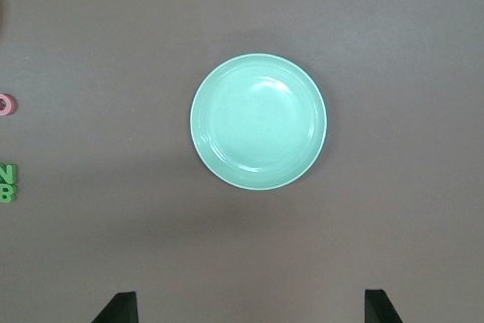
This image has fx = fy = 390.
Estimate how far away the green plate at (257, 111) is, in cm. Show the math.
Actual size ≈ 19.8 cm
Edges: (258, 54), (258, 189)
Size in pixels = 189 - 54 = 135 px
Distance from the camera = focal length · actual size / size in pixels = 390 · 19.8 / 135 = 57.2 cm
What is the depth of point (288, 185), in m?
0.600
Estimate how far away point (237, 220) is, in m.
0.612
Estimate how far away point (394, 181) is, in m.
0.595
